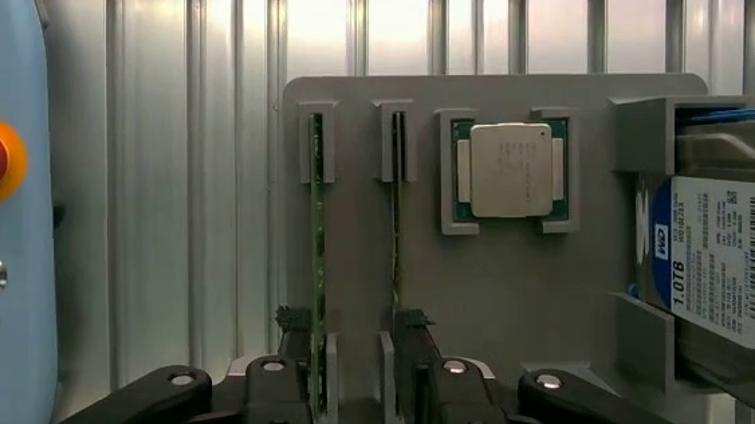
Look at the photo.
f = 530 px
To centre the square silver processor in the photo, should the camera be panned left or right? -> right
Pulling the square silver processor to centre it in the picture: is the leading edge its left or right side? -> left
